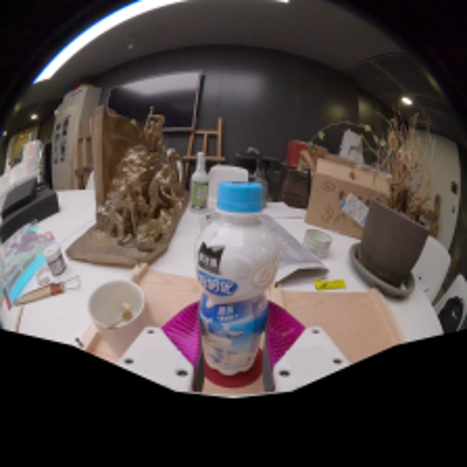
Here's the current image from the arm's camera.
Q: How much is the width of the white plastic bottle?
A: ~2 inches
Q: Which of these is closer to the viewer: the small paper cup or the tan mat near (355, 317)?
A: the small paper cup
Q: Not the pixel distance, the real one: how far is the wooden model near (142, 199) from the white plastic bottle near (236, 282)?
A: ~16 inches
